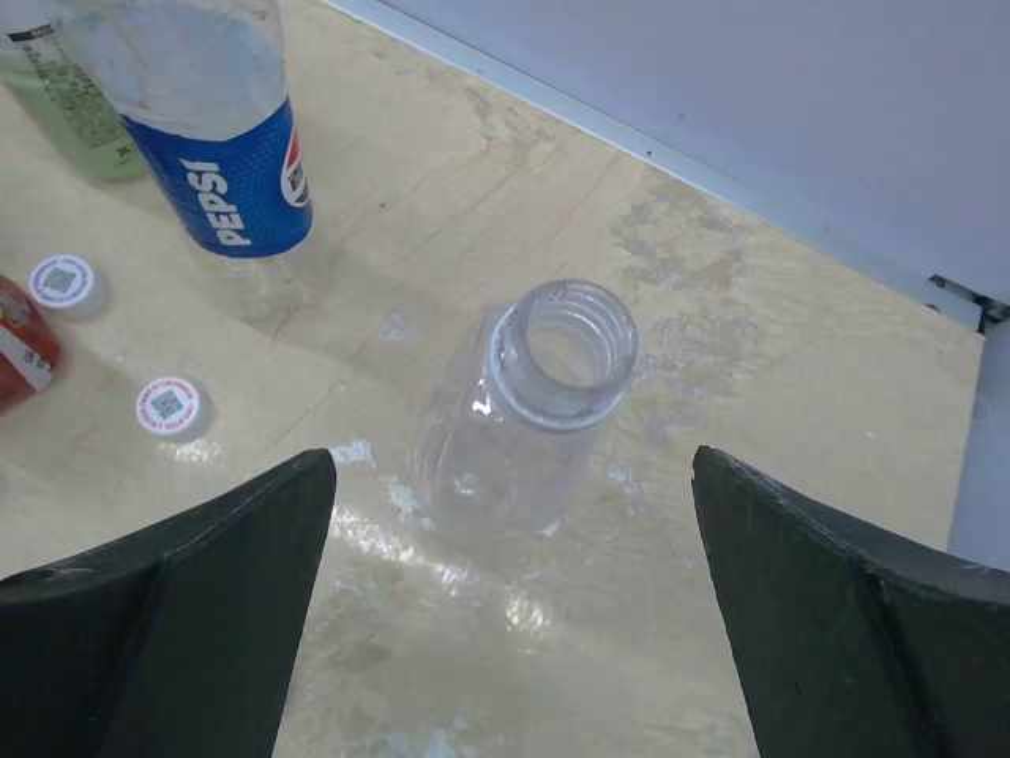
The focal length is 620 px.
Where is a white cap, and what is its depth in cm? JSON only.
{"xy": [65, 285], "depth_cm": 30.1}
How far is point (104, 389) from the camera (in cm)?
30.1
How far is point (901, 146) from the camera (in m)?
0.359
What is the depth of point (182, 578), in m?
0.083
